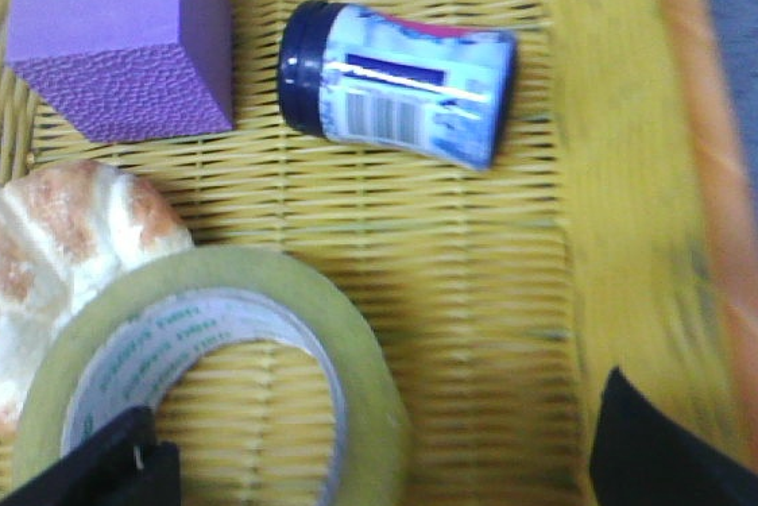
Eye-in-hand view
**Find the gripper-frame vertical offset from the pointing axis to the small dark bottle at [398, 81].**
5.1 centimeters up

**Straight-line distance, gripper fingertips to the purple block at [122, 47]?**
16.8 centimeters

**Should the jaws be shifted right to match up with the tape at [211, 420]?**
no

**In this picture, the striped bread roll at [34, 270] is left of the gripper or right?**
left

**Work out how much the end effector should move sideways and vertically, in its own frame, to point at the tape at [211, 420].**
6.1 centimeters left / 6.8 centimeters down

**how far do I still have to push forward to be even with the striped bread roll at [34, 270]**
11.2 centimeters

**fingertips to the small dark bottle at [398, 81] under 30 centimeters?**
yes

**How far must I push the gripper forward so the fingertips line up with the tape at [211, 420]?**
11.2 centimeters

